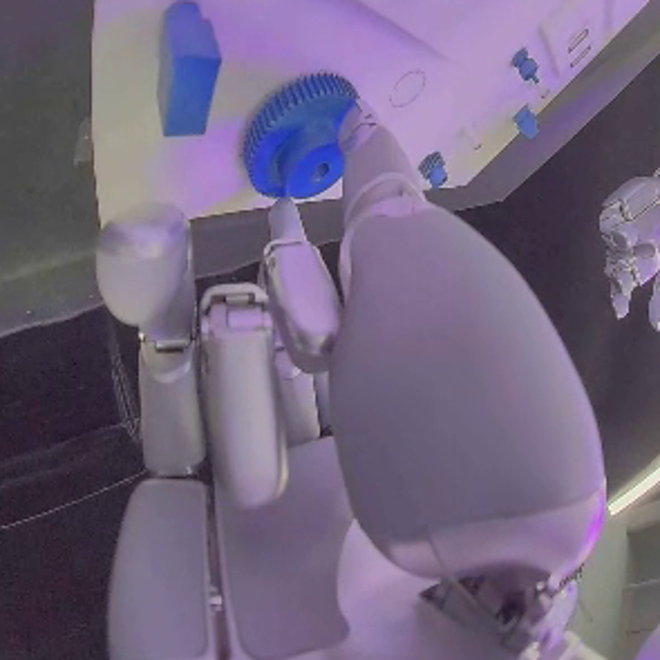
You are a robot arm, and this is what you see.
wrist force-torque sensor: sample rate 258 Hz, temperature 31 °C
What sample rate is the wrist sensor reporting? The wrist sensor is reporting a sample rate of 258 Hz.
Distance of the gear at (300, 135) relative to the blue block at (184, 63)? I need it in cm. Looks like 6.2cm.
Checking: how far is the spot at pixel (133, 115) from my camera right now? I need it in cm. Looks like 8.2cm.
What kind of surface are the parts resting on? A pale, flat board or tabletop
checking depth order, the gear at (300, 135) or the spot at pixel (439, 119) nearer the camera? The gear at (300, 135) is closer to the camera.
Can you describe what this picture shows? A robot hand with pale jointed fingers is touching a blue toothed gear on a light-coloured surface, with other blue parts nearby.
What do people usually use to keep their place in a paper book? A bookmark
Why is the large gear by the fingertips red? It isn't red; it's blue.
